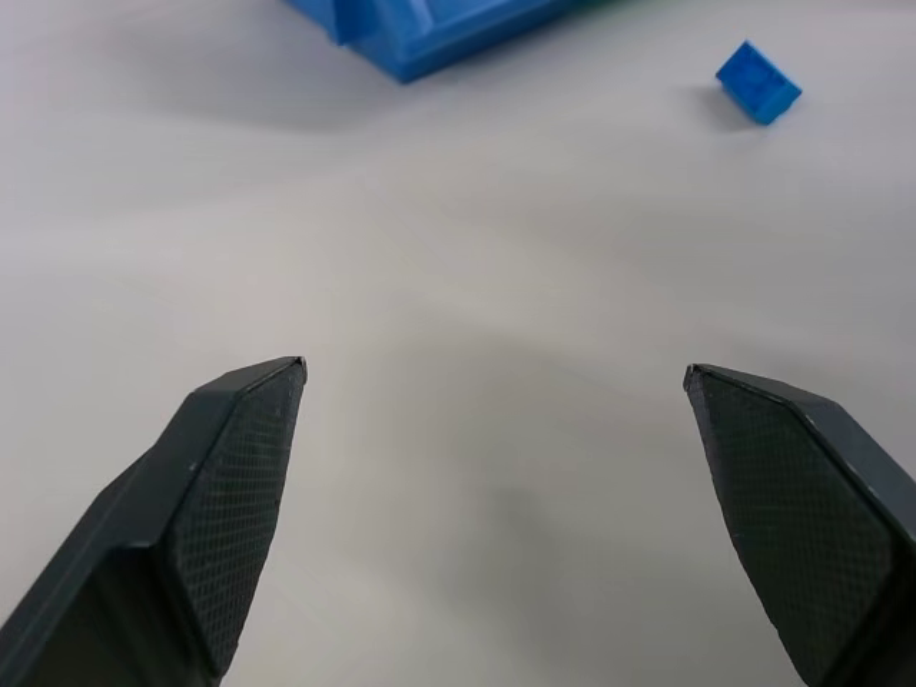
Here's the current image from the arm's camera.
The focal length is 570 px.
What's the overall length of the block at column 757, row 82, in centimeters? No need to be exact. My estimate is 3 centimeters.
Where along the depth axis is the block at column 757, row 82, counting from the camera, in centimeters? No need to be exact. Around 21 centimeters.
